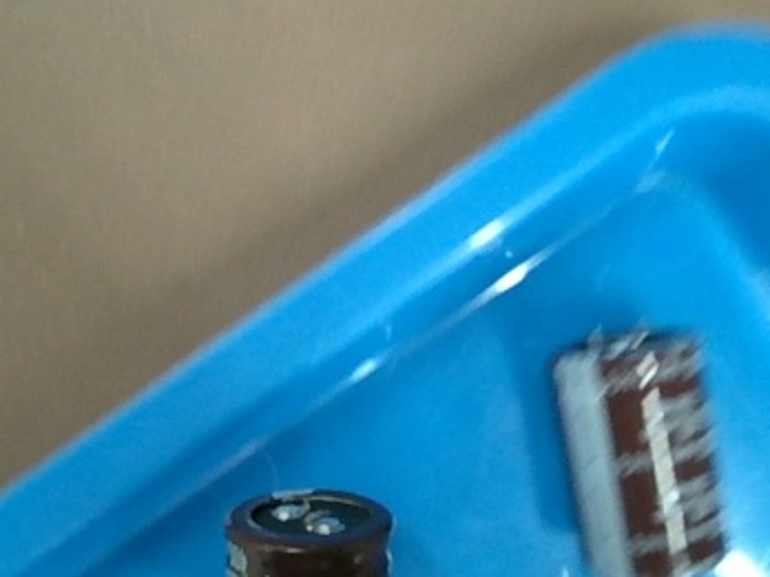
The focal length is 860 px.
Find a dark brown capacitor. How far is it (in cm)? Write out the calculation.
Location: (627, 392)
Opposite edges: (572, 469), (710, 448)
Apparent span = sqrt((710 - 572)^2 + (469 - 448)^2) = 140 px
True span ≈ 2.6 cm
Depth = focal length * true span / apparent span = 860 * 2.6 / 140 = 16.0 cm
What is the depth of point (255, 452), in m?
0.190
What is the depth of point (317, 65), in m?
0.184
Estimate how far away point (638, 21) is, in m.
0.182
